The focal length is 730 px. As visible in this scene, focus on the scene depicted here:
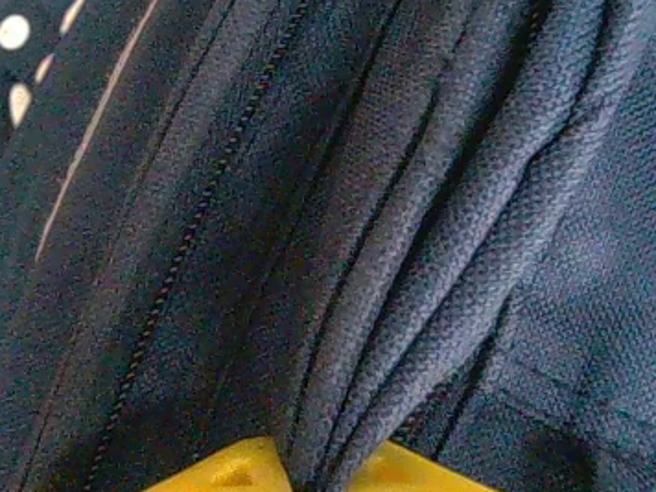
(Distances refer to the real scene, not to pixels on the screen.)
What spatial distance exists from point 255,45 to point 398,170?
0.03 m

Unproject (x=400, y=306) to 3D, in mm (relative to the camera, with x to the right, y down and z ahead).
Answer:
(8, 6, 79)

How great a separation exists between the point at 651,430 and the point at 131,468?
0.07 meters

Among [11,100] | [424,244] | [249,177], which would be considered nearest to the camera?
[424,244]

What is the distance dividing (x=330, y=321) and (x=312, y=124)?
1.36 inches

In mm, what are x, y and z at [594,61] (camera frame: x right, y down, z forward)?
(31, -22, 86)

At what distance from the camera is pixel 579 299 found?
4.29 inches

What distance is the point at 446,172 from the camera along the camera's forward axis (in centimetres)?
8.4

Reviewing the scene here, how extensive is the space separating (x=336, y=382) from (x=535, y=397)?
0.04 meters

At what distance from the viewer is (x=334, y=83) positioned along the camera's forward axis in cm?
10.4

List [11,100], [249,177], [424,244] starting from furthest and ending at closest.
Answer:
[11,100] > [249,177] > [424,244]

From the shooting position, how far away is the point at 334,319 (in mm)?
80

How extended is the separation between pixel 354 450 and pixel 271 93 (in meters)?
0.05

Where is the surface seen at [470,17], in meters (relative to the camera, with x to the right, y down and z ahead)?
(0.018, -0.028, 0.090)

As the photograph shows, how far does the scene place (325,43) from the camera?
105 mm

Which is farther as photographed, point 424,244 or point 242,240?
point 242,240

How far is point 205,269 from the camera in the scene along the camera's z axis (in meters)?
0.10

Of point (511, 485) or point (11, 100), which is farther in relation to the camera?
point (11, 100)

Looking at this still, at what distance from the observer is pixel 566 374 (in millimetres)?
105

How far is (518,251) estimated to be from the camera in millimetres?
83

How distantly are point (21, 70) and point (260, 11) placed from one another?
21.6 cm

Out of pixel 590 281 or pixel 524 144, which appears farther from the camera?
pixel 590 281

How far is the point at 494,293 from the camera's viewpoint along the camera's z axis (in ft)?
0.27
